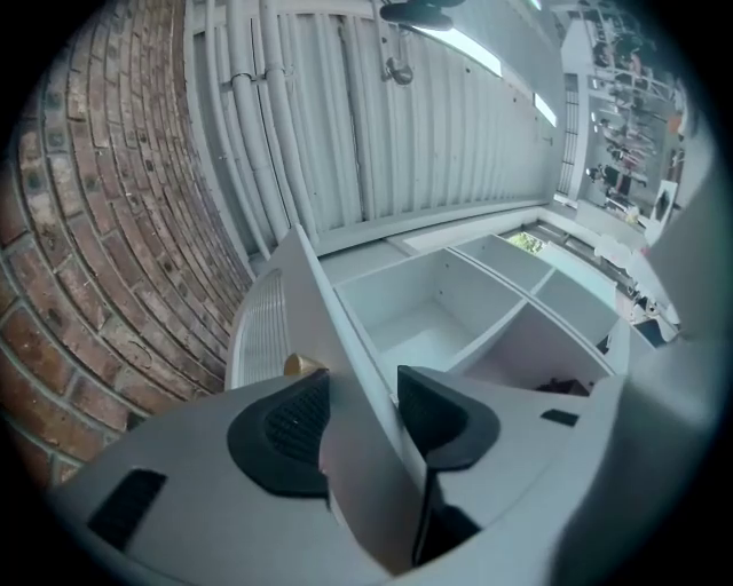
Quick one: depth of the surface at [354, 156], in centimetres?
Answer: 111.3
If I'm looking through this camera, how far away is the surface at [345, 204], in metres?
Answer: 1.301
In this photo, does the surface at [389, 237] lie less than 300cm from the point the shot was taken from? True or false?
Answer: true
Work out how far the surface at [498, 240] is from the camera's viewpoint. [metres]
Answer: 0.606
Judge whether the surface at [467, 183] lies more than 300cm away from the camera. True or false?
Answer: false
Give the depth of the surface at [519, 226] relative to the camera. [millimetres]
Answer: 2228
